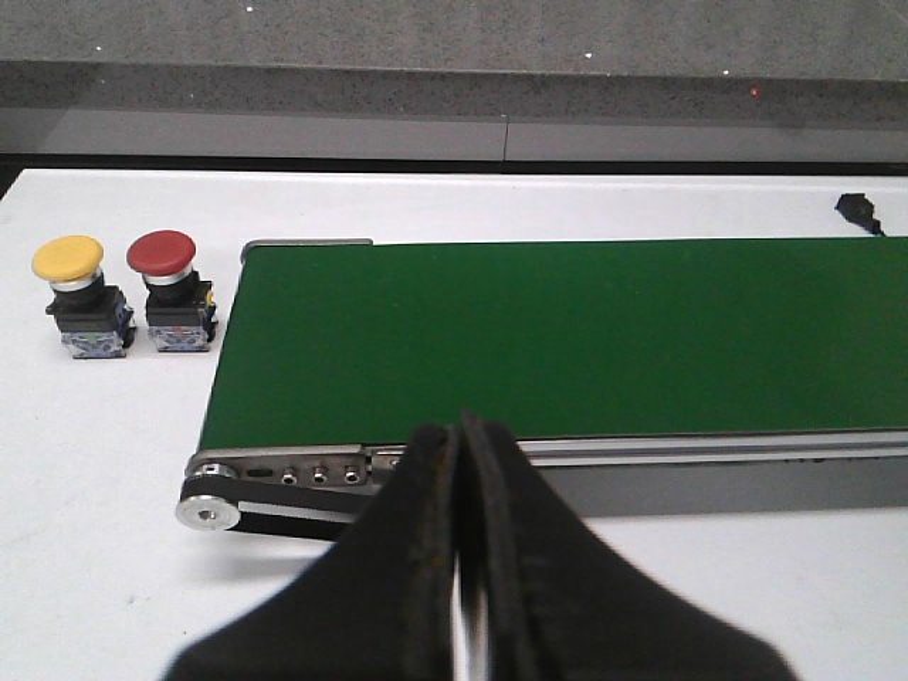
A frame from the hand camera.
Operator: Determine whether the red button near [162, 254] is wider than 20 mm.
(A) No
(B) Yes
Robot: B
